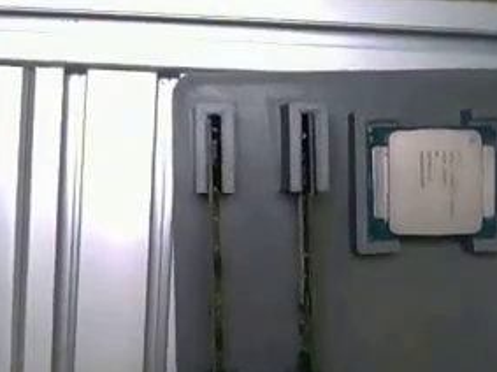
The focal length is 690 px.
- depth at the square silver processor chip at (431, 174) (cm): 27.2
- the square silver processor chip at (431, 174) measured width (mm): 48
